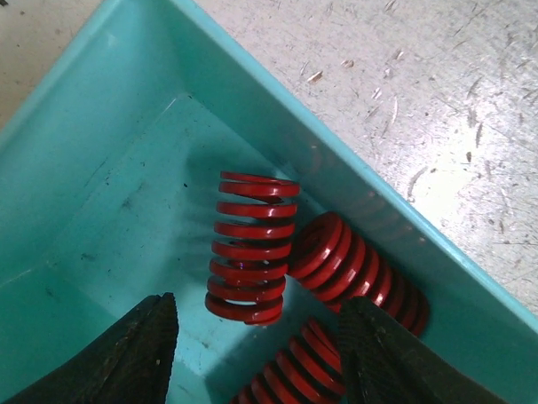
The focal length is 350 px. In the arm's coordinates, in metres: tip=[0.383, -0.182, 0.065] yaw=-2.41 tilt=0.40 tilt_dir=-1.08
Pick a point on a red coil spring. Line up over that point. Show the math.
Red coil spring: pixel (247, 284)
Going straight down, the gripper lands at: (255, 289)
Error right in the image ≈ -0.003 m
Error up in the image ≈ 0.001 m
Image right, in the arm's axes = (cos(yaw), sin(yaw)) = (cos(-2.41), sin(-2.41)) = (-0.744, -0.668)
Image up, in the arm's axes = (-sin(yaw), cos(yaw)) = (0.668, -0.744)
Move = error right · image right + error up · image up = -0.003 · (-0.744, -0.668) + 0.001 · (0.668, -0.744) = (0.003, 0.001) m
Target = tip + move = (0.383, -0.182) + (0.003, 0.001) = (0.386, -0.181) m
Distance to move = √(0.003² + 0.001²) = 0.003 m
Lined up before the move (within 0.02 m)? 0.003 < 0.02, so yes
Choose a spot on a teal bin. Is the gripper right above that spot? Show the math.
Teal bin: pixel (95, 195)
Going straight down, the gripper lands at: (255, 289)
Error right in the image ≈ -0.061 m
Error up in the image ≈ 0.032 m
Image right, in the arm's axes = (cos(yaw), sin(yaw)) = (cos(-2.41), sin(-2.41)) = (-0.744, -0.668)
Image up, in the arm's axes = (-sin(yaw), cos(yaw)) = (0.668, -0.744)
Move = error right · image right + error up · image up = -0.061 · (-0.744, -0.668) + 0.032 · (0.668, -0.744) = (0.067, 0.017) m
Target = tip + move = (0.383, -0.182) + (0.067, 0.017) = (0.450, -0.165) m
Distance to move = √(0.067² + 0.017²) = 0.069 m
Lined up (within 0.02 m)? 0.069 ≥ 0.02, so no
